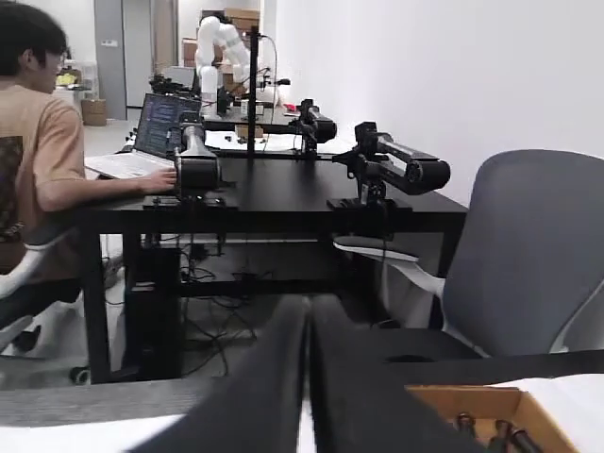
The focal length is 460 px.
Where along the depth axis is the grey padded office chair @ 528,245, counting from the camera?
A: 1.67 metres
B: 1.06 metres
B: 1.06 metres
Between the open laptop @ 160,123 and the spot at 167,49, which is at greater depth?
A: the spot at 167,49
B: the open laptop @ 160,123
A: the spot at 167,49
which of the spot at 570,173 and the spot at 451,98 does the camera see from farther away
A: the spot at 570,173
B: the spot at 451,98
B: the spot at 451,98
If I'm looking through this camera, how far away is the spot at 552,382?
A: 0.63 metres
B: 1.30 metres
A: 0.63 metres
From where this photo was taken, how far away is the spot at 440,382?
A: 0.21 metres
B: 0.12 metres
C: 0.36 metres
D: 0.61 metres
D: 0.61 metres
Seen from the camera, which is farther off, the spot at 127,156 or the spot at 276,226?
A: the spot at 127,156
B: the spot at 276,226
A: the spot at 127,156
